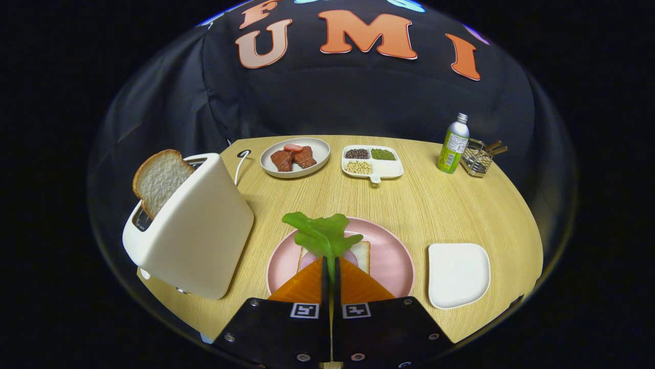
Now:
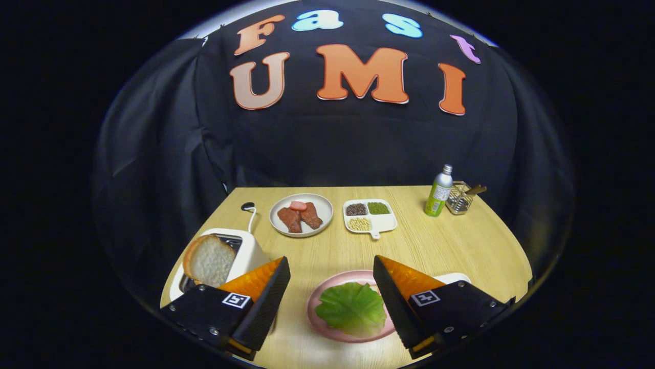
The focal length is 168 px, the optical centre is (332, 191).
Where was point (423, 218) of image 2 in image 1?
[435, 172]
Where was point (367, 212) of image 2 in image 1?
[369, 157]
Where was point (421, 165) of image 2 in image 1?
[435, 124]
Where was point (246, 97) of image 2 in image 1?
[251, 58]
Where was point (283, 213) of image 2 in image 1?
[276, 155]
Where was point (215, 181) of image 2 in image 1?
[219, 139]
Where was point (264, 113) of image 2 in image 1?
[267, 69]
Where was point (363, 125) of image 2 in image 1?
[369, 76]
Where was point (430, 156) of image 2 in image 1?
[445, 114]
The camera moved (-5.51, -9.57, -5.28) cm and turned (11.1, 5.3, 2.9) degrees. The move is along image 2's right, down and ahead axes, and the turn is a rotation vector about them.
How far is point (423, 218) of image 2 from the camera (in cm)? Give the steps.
Same point in image 1: (435, 172)
Lens distortion: too large to triangulate
Estimated depth: about 49.4 cm
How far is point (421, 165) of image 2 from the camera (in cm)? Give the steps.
Same point in image 1: (435, 124)
Lens distortion: too large to triangulate
Estimated depth: about 69.3 cm
